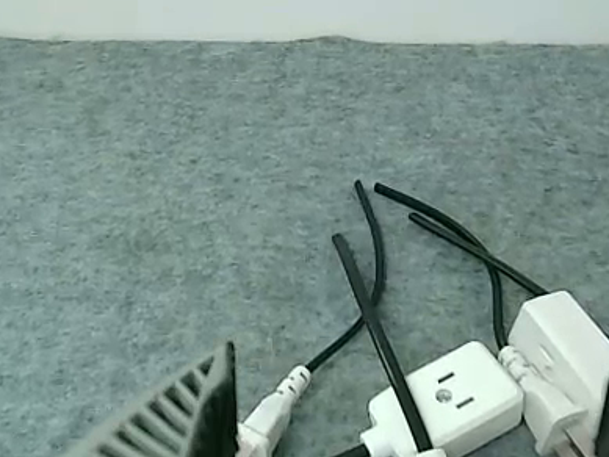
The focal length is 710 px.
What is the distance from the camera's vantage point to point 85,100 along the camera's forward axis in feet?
1.661

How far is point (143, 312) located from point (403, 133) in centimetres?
19.8

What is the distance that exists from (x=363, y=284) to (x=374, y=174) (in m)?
0.096

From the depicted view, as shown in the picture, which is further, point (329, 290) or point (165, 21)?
point (165, 21)

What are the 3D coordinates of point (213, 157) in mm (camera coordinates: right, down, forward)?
(-57, -45, 444)

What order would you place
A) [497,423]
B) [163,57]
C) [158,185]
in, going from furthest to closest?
[163,57] → [158,185] → [497,423]

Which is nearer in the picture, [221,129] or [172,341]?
[172,341]

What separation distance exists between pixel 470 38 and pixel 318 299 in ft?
0.952

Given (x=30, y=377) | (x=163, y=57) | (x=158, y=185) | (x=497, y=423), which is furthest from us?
(x=163, y=57)

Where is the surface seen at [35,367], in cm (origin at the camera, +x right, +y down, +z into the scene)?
(-12.9, 6.7, 33.9)

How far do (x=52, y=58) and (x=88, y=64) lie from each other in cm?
3.4

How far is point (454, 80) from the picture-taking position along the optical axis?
482 mm

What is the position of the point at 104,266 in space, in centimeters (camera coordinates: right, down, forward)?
(-10.8, 2.1, 38.1)

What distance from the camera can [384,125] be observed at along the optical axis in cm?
45.3

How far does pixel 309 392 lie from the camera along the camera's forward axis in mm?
305

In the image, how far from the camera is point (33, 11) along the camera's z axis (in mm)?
598

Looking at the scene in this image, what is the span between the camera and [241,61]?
525mm

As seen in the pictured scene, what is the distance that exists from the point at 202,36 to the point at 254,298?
1.007 feet

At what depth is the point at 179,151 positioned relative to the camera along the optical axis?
1.478 ft

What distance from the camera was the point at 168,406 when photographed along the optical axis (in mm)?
105

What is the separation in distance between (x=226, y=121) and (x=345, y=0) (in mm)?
149

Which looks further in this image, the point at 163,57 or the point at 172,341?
the point at 163,57

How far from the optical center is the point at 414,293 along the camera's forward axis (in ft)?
1.115
